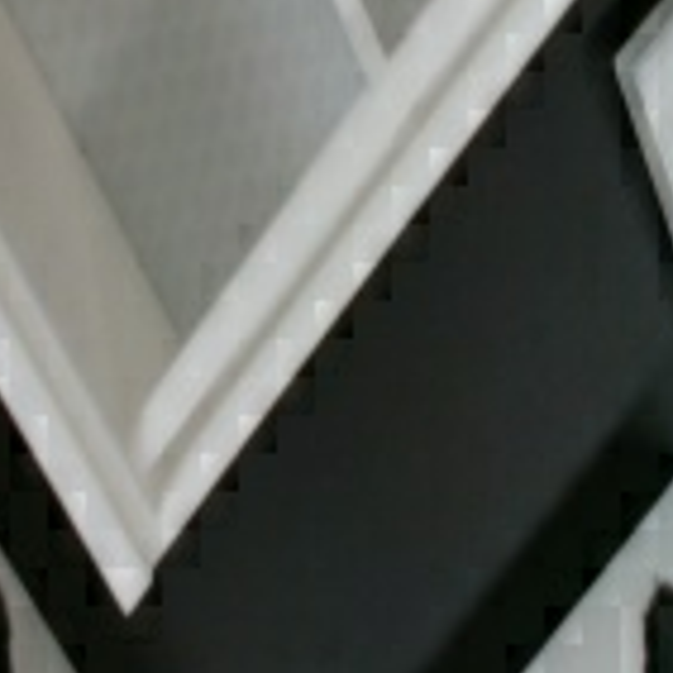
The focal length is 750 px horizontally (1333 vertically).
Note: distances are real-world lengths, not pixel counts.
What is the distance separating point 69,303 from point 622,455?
0.150 meters

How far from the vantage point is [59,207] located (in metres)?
0.158

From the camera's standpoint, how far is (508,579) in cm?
21.8

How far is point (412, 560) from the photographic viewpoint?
0.702 ft

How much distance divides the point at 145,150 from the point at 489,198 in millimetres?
88

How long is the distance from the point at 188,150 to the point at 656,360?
0.422 feet

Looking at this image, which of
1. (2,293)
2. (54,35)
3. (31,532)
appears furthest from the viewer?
(31,532)

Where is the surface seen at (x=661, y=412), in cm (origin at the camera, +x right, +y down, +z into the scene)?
(8.8, 1.1, 21.4)

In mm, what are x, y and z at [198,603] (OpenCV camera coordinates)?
(-38, 42, 210)

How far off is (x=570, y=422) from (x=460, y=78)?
9.2 cm

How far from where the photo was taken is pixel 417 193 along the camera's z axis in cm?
13.5

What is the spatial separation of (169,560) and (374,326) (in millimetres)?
67

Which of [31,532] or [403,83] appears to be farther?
[31,532]

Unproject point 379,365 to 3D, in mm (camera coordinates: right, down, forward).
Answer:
(11, 4, 202)

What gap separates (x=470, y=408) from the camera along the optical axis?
0.207m

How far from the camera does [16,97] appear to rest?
160mm

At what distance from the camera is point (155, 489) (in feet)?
0.471

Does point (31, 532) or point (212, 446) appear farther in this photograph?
point (31, 532)

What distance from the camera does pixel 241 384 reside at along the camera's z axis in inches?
5.70

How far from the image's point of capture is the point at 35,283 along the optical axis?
136 mm

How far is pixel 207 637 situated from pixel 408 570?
57 mm

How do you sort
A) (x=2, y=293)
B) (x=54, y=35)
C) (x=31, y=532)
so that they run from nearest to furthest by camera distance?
(x=2, y=293) → (x=54, y=35) → (x=31, y=532)
